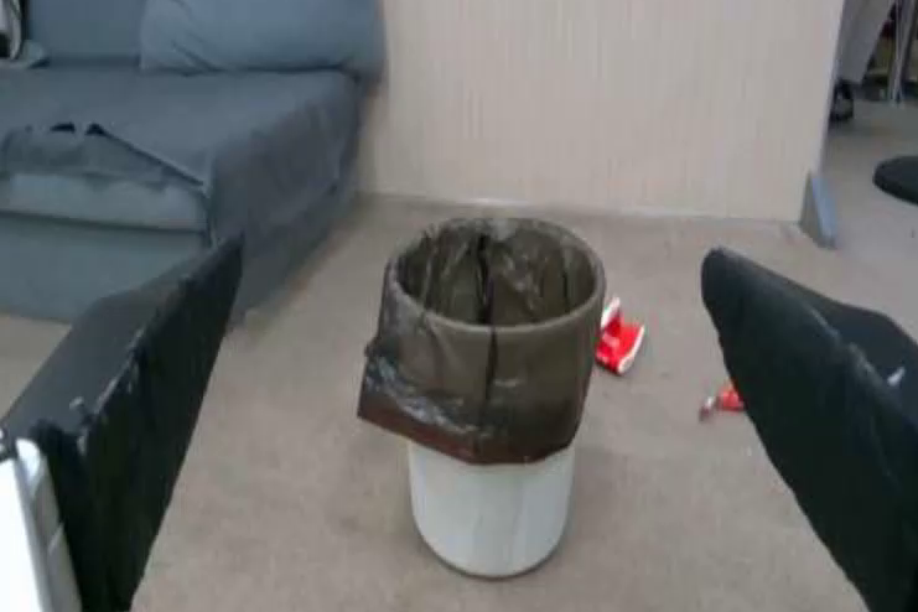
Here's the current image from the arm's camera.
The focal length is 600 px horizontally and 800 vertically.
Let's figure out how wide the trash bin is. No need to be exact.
24 cm

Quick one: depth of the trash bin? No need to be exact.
58 cm

